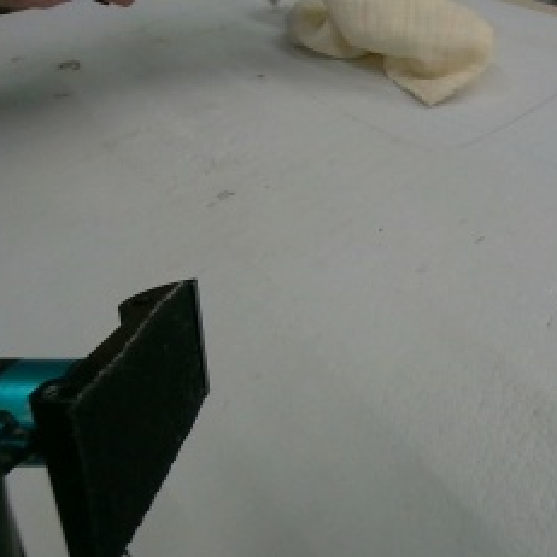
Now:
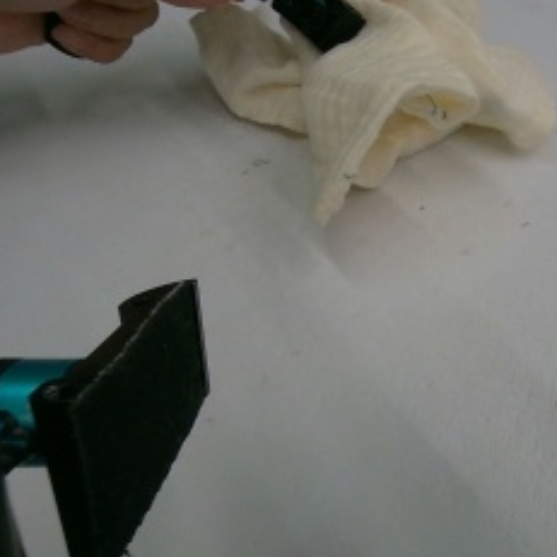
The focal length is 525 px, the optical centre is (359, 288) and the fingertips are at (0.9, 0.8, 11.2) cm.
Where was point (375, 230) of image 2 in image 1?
[336, 254]
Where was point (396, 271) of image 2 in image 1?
[356, 291]
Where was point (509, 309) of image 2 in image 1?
[464, 323]
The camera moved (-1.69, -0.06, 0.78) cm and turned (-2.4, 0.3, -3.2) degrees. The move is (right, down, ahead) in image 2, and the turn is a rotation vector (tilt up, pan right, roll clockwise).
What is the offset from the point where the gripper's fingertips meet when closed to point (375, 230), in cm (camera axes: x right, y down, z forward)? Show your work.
Match in image 1: (336, 254)
Lens distortion: small
Corrected for the turn = (336, 254) rotated by (2.4, -0.3, 3.2) degrees = (336, 231)
Shift in x = 336 - 375 = -39 px
Pixels from centre = 336 - 359 = -23 px
Depth = (focal length * move right - pixels from centre * move ahead) / shift = (525 * (-1.69) - (-23) * 0.78) / (-39) = (-887.25 - (-17.94)) / (-39) = -869.31 / (-39) = 22.3 cm
Right of the camera = (x - centre x) * depth / focal length = (375 - 359) * 22.3 / 525 = 0.7 cm
Down from the camera = (y - centre y) * depth / focal length = (230 - 288) * 22.3 / 525 = -2.5 cm
From the fingertips = (right, down, depth) - fingertips = (0.7, -2.5, 22.3) - (0.9, 0.8, 11.2) = (-0.2, -3.3, 11.1) cm
Is that point where the fingertips would close? no
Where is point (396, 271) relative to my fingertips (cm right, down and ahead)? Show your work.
Match in image 1: (356, 291)
Lens distortion: small
Corrected for the turn = (356, 291) rotated by (2.4, -0.3, 3.2) degrees = (354, 269)
Shift in x = 354 - 396 = -42 px
Pixels from centre = 354 - 359 = -5 px
Depth = (focal length * move right - pixels from centre * move ahead) / shift = (525 * (-1.69) - (-5) * 0.78) / (-42) = (-887.25 - (-3.9)) / (-42) = -883.35 / (-42) = 21.0 cm
Right of the camera = (x - centre x) * depth / focal length = (396 - 359) * 21.0 / 525 = 1.5 cm
Down from the camera = (y - centre y) * depth / focal length = (271 - 288) * 21.0 / 525 = -0.7 cm
From the fingertips = (right, down, depth) - fingertips = (1.5, -0.7, 21.0) - (0.9, 0.8, 11.2) = (0.6, -1.5, 9.8) cm
Is that point where the fingertips would close? no
